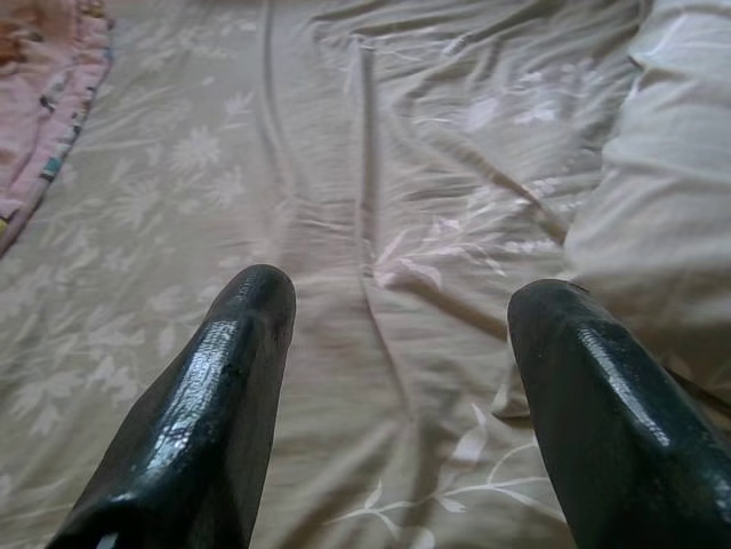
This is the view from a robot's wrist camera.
Operator: Find the depth of the spot at x=571, y=126. Give it in cm.
Robot: Roughly 43 centimetres
Operator: Find the distance between the spot at x=515, y=206 and the camera. Give it in cm.
Robot: Roughly 39 centimetres
Operator: how far behind the spot at x=716, y=102, depth-wise, is the spot at x=648, y=92 (cm)?
Robot: Roughly 5 centimetres
Operator: Looking at this photo, what's the depth of the spot at x=541, y=208 (cm)?
Robot: Roughly 39 centimetres
Operator: Distance from the spot at x=716, y=102 to the spot at x=515, y=206 (cm)?
Robot: Roughly 15 centimetres
Operator: How far is the spot at x=651, y=89 from where the picture was taken (cm)?
Robot: Roughly 35 centimetres
